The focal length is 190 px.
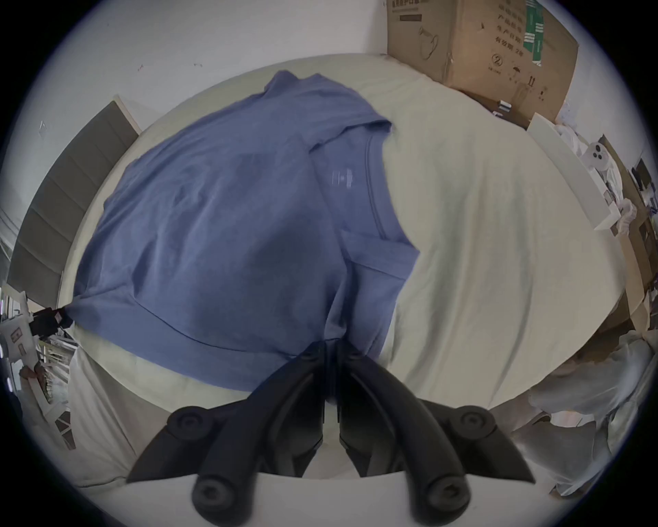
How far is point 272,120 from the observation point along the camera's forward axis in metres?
0.22

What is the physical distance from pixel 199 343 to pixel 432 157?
0.28 metres

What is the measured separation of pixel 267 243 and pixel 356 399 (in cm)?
12.0

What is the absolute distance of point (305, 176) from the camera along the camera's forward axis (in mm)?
166

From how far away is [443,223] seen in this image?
139 mm

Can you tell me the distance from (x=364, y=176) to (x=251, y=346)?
16.5cm

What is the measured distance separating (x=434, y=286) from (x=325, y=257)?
0.08 meters

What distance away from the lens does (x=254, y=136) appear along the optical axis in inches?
8.33

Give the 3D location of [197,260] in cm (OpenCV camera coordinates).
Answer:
(-11.6, -0.3, 14.7)

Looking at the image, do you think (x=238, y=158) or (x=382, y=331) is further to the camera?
(x=238, y=158)

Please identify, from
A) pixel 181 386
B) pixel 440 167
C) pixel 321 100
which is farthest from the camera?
pixel 321 100

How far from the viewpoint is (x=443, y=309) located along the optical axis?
0.11 meters

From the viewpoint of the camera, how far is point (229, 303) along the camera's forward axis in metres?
0.13

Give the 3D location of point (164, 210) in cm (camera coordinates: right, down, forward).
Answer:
(-20.6, -6.8, 18.1)

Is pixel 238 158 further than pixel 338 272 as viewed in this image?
Yes

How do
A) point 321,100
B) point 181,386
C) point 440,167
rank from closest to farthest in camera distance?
point 181,386 → point 440,167 → point 321,100

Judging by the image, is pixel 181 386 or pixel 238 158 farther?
pixel 238 158

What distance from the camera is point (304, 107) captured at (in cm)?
23.1

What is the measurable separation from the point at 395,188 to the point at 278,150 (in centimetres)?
13.4

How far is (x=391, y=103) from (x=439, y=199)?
0.701 ft

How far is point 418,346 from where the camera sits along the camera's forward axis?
0.358 feet

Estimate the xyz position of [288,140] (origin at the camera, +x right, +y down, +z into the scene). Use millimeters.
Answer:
(-48, -146, 197)

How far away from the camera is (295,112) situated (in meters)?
0.23
